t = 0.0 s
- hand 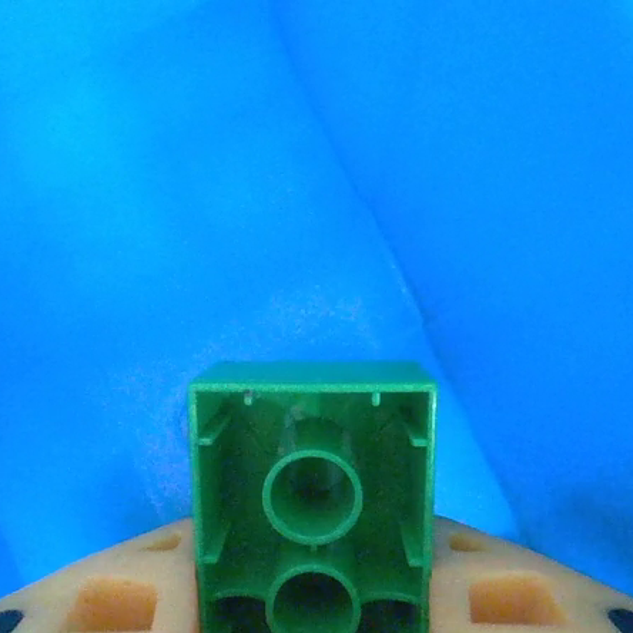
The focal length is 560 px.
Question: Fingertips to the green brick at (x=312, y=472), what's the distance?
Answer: 0.019 meters

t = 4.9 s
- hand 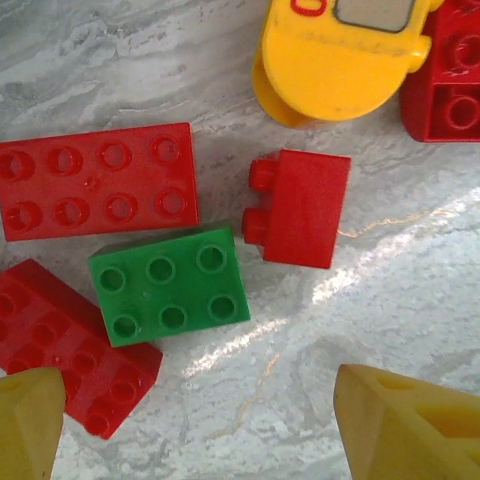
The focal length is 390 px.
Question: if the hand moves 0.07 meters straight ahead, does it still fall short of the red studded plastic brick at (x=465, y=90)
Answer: no

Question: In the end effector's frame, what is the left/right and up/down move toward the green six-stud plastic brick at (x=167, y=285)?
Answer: 0.010 meters left, 0.005 meters up

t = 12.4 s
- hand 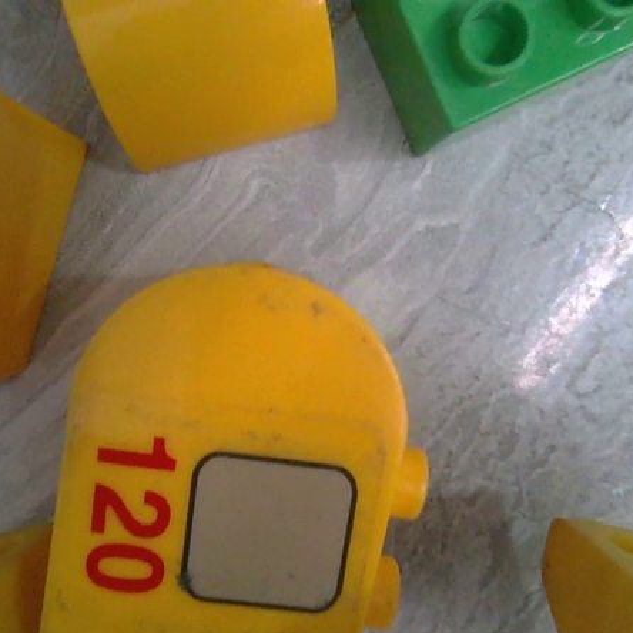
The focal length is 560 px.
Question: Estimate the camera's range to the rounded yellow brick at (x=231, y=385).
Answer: 0.062 meters

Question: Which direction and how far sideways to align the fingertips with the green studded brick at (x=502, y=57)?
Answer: 0.023 meters right

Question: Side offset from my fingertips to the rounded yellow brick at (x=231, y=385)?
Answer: 0.009 meters left

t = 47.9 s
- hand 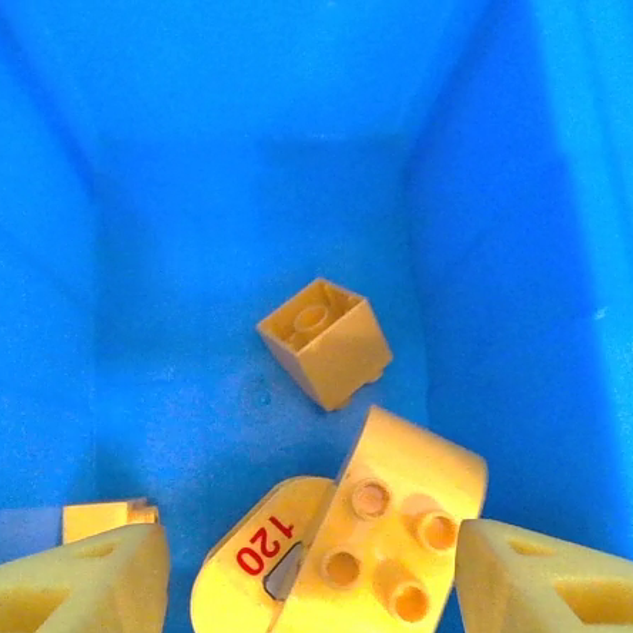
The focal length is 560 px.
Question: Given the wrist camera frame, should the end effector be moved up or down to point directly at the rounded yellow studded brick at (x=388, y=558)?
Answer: down

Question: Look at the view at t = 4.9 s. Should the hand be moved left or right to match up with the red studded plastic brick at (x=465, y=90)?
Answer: right

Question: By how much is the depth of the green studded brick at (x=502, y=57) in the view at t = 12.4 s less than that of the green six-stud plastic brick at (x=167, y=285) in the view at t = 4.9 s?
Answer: 0.056 meters

